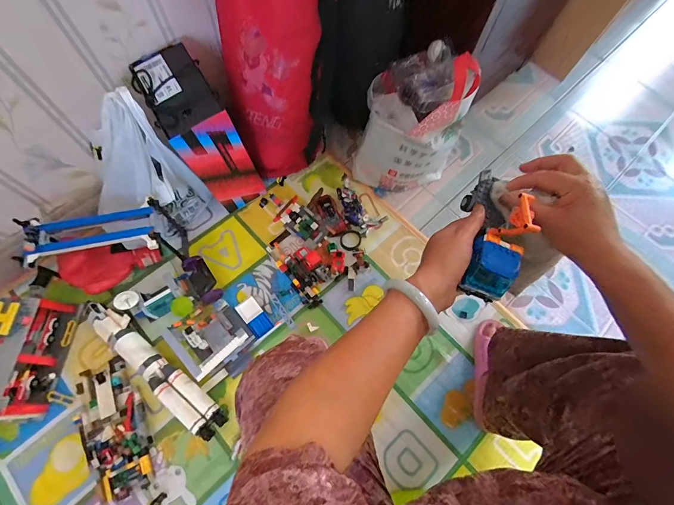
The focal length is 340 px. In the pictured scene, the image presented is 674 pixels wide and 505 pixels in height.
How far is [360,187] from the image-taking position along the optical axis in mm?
971

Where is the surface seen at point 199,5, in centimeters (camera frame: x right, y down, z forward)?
(-28.1, -50.8, 69.4)

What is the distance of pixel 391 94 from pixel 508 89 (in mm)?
522

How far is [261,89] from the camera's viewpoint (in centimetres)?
73.4

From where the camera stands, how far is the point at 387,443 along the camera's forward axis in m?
0.737

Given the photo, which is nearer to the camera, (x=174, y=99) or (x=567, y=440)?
(x=567, y=440)

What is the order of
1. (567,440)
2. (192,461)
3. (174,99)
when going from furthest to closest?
(192,461) > (174,99) > (567,440)

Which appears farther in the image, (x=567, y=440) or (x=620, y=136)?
(x=620, y=136)

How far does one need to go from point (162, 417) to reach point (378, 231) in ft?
2.188

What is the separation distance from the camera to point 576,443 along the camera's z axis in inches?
16.03

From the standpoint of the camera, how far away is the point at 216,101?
645 mm

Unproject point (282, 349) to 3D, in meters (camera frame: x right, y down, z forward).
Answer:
(-0.060, 0.107, 0.373)

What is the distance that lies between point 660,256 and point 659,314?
31.46 inches

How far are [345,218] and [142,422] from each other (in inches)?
25.98

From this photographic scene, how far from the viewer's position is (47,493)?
690 millimetres

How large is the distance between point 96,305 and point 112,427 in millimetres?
264

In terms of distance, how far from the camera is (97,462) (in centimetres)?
68.9

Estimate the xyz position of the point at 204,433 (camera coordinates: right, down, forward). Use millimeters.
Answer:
(-266, 363, 680)

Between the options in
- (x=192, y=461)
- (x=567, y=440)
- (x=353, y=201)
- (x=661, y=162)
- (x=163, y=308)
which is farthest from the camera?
(x=661, y=162)

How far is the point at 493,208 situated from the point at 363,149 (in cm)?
52.5

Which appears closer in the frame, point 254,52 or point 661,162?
point 254,52

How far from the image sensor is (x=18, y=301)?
68.7 cm

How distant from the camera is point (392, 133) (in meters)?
0.804
